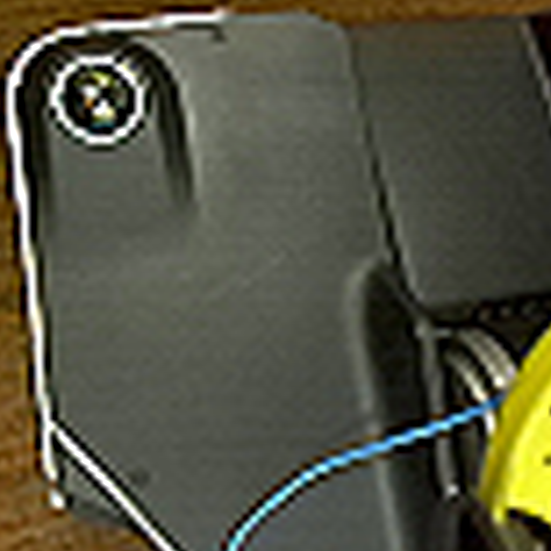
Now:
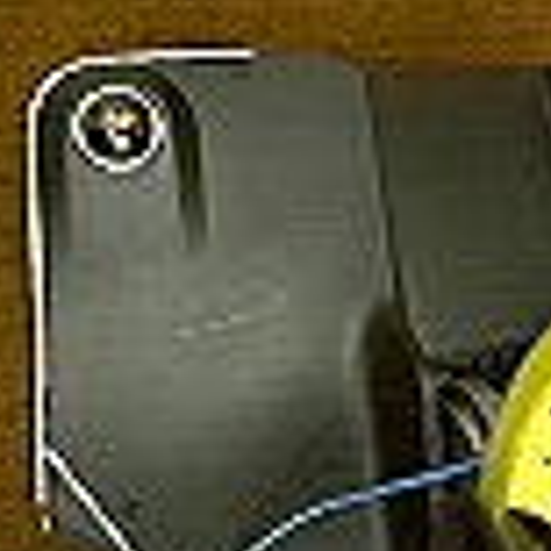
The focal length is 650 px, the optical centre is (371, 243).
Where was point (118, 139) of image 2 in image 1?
[99, 110]
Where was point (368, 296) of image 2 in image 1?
[363, 257]
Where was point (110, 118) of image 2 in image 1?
[90, 89]
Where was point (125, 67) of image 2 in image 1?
[101, 38]
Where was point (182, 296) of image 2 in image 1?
[176, 266]
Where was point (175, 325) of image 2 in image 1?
[170, 295]
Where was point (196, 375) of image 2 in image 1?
[195, 343]
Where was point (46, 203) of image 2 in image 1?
[32, 180]
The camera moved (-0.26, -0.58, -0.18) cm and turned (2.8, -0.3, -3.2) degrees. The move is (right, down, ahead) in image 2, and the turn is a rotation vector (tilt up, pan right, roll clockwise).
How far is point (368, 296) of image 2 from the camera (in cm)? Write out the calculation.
Same point in image 1: (363, 257)
Lens distortion: small
Corrected for the turn = (363, 257) rotated by (-2.8, 0.3, 3.2) degrees = (365, 288)
Shift in y = 288 - 296 = -8 px, too small to triangulate
Estimated depth ≈ 43.9 cm
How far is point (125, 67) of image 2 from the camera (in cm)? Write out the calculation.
Same point in image 1: (101, 38)
Lens distortion: small
Corrected for the turn = (101, 38) rotated by (-2.8, 0.3, 3.2) degrees = (120, 58)
Shift in y = 58 - 67 = -9 px, too small to triangulate
Estimated depth ≈ 42.7 cm
